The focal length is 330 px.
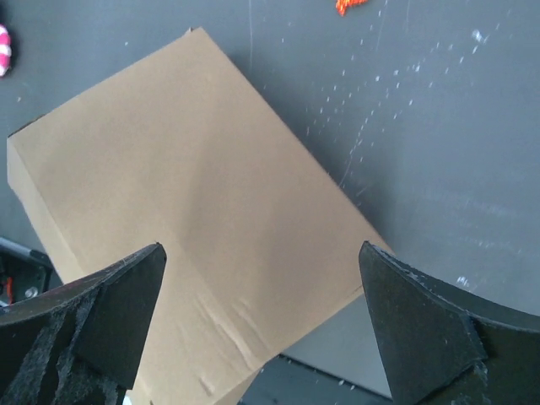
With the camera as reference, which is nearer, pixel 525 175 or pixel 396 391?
pixel 396 391

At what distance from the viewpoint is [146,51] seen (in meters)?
0.382

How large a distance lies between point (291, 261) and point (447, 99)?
188mm

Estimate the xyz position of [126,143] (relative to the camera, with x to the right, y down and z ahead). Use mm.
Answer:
(-109, -47, 250)

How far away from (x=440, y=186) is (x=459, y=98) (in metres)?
0.073

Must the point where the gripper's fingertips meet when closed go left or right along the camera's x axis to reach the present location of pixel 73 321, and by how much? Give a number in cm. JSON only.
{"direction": "left", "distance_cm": 4.3}

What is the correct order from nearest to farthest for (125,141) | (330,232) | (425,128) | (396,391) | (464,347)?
(464,347) < (396,391) < (330,232) < (125,141) < (425,128)

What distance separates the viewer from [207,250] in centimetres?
22.5

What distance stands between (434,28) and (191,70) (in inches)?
8.09

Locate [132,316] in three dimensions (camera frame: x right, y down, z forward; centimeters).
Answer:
(-4.7, 3.9, 11.4)

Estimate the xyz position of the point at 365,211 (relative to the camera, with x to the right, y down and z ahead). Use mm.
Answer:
(85, 5, 292)

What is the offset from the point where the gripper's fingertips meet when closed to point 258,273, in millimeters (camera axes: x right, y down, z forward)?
(-4, 25, 72)

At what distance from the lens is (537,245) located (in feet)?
0.811

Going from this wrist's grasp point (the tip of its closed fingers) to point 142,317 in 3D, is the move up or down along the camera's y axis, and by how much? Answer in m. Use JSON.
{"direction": "down", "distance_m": 0.022}

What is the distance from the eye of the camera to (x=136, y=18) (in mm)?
389

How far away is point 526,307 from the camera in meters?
0.249

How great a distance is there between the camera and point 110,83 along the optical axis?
0.266 meters

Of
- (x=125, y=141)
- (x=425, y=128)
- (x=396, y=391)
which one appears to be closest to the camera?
(x=396, y=391)

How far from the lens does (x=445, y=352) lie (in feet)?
0.259

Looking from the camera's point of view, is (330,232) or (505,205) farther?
(505,205)

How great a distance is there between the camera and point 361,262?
14.7cm

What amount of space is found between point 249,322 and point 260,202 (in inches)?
3.21

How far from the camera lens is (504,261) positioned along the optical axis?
0.835 ft

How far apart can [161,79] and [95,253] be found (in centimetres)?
14.5

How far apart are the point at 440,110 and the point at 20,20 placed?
0.558 metres

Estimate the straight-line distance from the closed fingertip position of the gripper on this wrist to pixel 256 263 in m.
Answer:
0.076

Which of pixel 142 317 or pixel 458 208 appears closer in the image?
pixel 142 317
